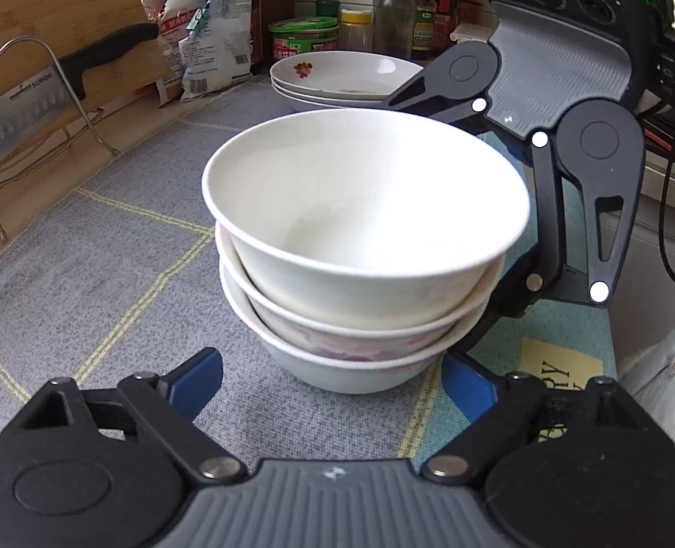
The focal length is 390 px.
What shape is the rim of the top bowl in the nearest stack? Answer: The rim of the top bowl is round.
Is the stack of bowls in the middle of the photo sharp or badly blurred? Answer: Fairly sharp
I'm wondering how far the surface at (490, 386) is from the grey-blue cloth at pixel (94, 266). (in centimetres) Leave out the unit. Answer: 23.3
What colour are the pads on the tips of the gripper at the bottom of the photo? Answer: The pads on the gripper tips are blue.
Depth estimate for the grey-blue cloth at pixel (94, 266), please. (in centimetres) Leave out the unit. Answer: 21.5
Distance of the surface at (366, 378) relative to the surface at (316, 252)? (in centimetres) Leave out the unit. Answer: 6.4
